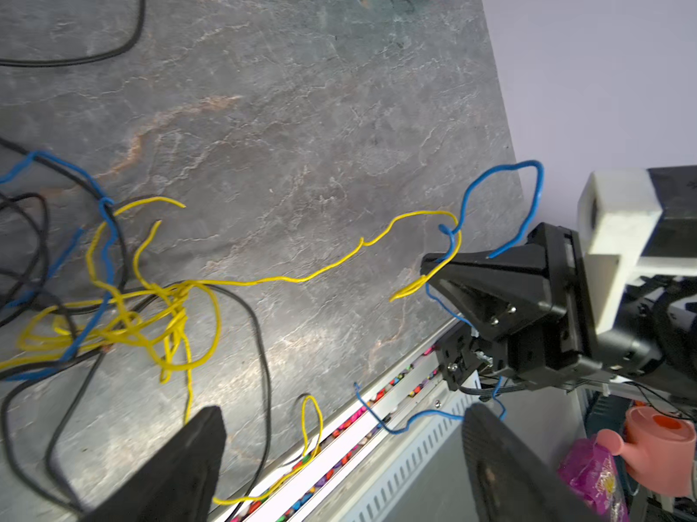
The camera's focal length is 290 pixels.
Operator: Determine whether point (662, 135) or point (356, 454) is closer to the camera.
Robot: Point (356, 454) is closer.
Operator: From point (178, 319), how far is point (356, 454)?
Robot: Just about 22.8 cm.
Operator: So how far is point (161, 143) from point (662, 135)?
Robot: Approximately 68.7 cm.
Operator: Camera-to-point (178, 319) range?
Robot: That's 22.0 cm.
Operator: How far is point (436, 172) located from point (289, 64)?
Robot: Somewhere around 23.5 cm.
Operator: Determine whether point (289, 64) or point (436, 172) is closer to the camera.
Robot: point (289, 64)
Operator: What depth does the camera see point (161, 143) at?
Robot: That's 22.2 cm.
